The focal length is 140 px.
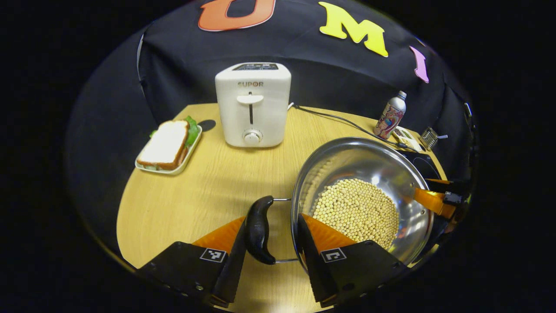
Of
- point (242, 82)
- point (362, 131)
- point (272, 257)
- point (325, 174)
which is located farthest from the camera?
point (362, 131)

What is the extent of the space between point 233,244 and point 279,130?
20.9cm

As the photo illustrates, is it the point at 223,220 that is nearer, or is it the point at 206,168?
the point at 223,220

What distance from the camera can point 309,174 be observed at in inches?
6.47

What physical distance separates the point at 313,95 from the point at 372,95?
28.9 cm

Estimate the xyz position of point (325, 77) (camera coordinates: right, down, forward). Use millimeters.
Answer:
(186, -355, 419)

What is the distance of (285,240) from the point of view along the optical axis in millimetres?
154

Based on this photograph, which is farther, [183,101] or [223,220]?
[183,101]

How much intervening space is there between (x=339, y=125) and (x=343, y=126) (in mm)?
11

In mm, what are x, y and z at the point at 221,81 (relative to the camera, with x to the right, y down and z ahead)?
(-82, -129, 163)

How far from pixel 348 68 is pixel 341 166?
48.0cm

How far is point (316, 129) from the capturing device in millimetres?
328

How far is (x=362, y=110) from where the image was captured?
1.707 feet

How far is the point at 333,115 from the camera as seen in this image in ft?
1.19

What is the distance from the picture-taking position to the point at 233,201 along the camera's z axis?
0.609 feet

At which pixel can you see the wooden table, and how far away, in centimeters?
(182,195), 17.7 centimeters

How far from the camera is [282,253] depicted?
0.14 metres

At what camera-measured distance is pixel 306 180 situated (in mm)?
159
